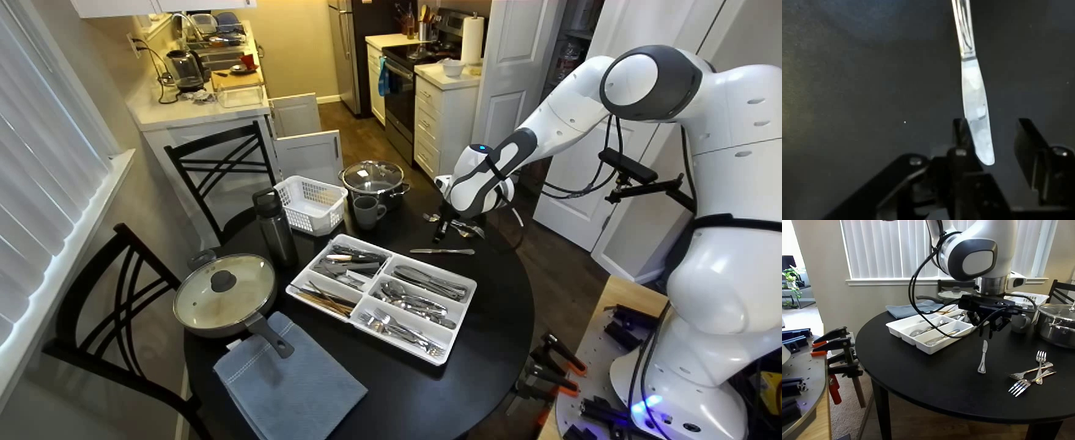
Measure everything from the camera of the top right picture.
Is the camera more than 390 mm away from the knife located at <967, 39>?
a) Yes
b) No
b

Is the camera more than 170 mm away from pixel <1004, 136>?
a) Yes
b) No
a

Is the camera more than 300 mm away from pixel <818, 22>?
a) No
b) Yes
a

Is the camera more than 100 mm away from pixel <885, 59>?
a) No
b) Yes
b

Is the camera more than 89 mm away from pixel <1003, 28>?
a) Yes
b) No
a

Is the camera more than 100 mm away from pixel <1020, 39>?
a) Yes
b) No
a

